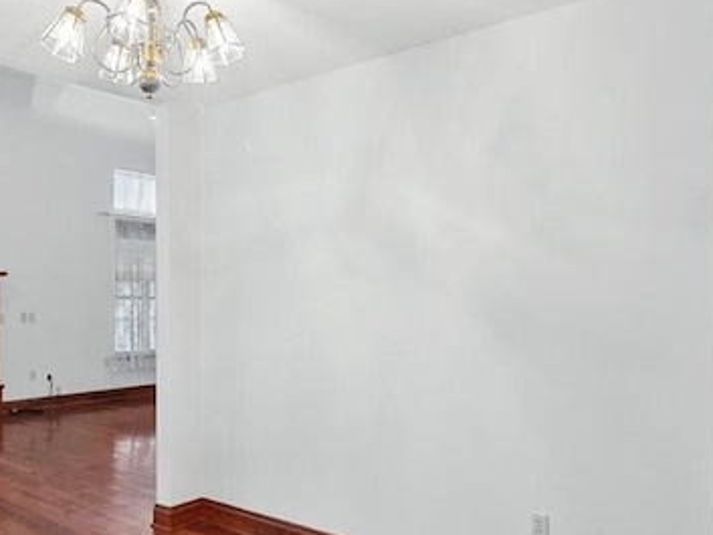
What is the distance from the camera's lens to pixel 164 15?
9.16 ft

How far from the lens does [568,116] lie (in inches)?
105

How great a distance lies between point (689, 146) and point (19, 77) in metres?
7.82

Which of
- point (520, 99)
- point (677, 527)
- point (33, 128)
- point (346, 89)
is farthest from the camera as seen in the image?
point (33, 128)

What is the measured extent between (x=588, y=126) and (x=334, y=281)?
4.51 ft

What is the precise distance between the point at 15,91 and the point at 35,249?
187cm

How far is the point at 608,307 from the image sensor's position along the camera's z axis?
8.30 feet

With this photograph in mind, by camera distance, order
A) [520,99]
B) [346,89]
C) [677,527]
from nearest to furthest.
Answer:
[677,527]
[520,99]
[346,89]

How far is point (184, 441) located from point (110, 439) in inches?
111

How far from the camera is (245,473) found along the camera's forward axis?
3.65m

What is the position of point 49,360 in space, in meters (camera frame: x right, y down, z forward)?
(-3.82, 1.17, 8.06)

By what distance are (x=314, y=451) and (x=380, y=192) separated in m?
1.35

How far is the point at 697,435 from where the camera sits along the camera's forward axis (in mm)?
2326

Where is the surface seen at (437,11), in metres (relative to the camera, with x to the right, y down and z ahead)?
(0.32, -1.02, 2.74)

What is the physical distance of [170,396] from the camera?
3.77m

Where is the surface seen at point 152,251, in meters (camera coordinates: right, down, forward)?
(-2.87, -0.21, 9.25)

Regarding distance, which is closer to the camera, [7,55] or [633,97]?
[633,97]

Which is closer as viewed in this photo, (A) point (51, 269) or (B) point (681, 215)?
(B) point (681, 215)

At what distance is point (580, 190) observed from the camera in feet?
8.59

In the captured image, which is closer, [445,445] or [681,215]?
[681,215]

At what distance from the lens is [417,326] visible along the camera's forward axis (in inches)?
119

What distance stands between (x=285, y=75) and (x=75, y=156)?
5980 mm

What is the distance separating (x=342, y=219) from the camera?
3.32 m
